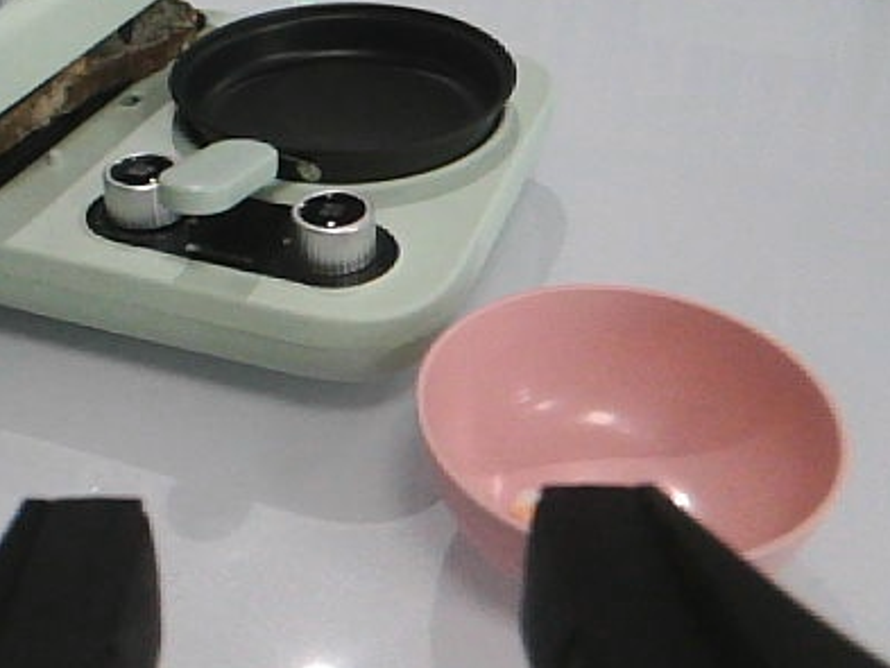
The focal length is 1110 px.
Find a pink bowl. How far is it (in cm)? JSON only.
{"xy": [617, 386], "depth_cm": 40.8}
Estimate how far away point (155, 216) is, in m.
0.446
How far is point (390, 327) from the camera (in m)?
0.402
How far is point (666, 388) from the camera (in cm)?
40.5
